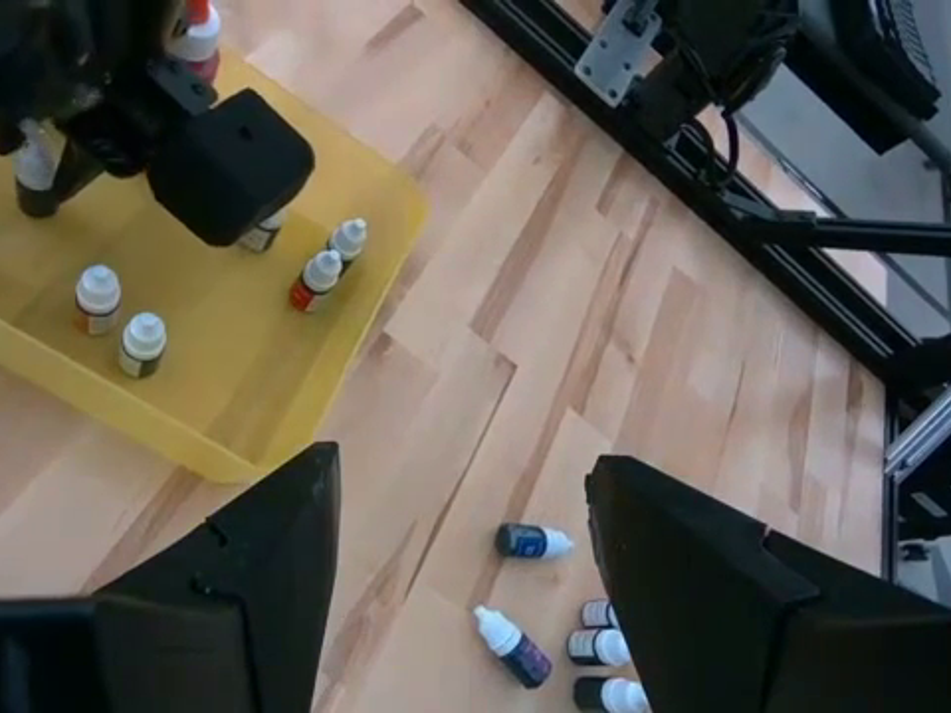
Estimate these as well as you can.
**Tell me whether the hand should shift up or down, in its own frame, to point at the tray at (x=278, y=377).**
down

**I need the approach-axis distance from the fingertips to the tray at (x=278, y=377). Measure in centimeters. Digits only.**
22.3

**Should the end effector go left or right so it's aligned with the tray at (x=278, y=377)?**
left

